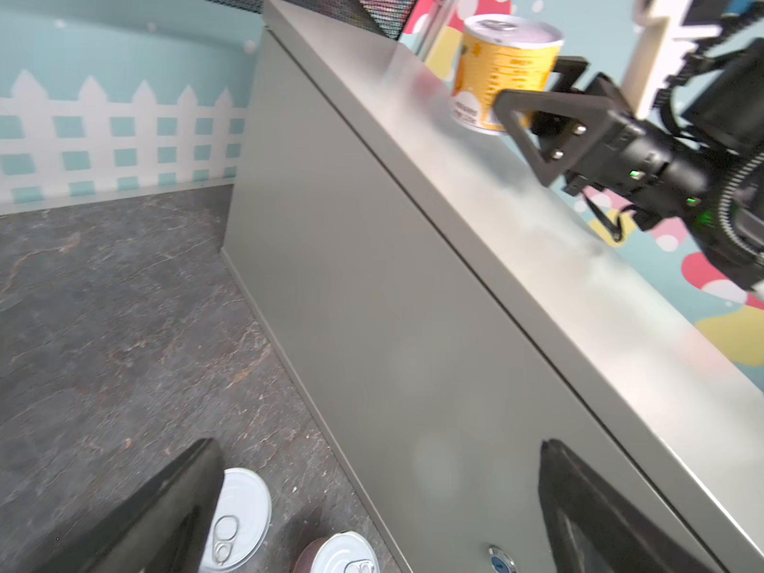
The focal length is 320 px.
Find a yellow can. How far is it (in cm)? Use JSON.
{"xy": [509, 48], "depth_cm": 22.5}
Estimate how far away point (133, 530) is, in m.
0.064
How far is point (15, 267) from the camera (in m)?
0.385
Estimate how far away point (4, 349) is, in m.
0.339
